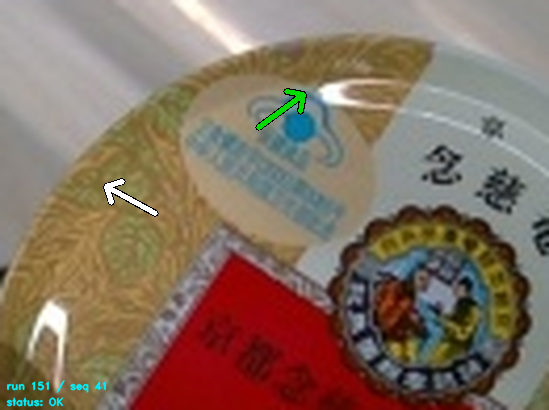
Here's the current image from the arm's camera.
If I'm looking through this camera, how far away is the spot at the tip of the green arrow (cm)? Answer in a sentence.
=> In this image, the depth of the spot at the tip of the green arrow is roughly 8.1 centimetres.
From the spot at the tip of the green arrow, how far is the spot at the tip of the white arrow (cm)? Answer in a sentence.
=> The spot at the tip of the green arrow and the spot at the tip of the white arrow are 1.9 centimetres apart.
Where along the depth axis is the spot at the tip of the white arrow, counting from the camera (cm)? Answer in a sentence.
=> The camera depth at the spot at the tip of the white arrow is 8.1 centimetres.
